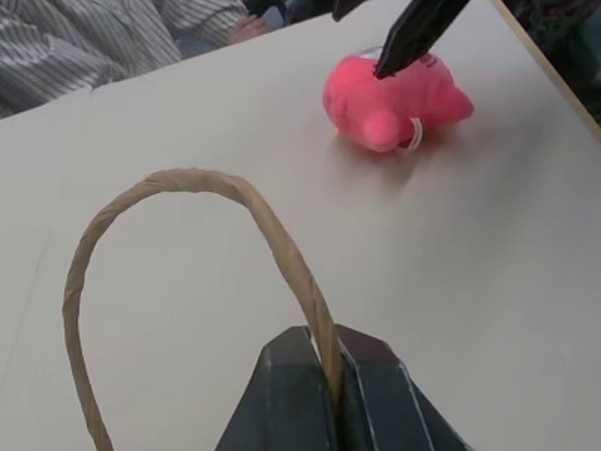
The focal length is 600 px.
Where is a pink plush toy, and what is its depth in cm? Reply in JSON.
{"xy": [382, 114], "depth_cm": 38.7}
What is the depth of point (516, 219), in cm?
35.9
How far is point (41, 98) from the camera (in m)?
0.949
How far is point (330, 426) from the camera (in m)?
0.066
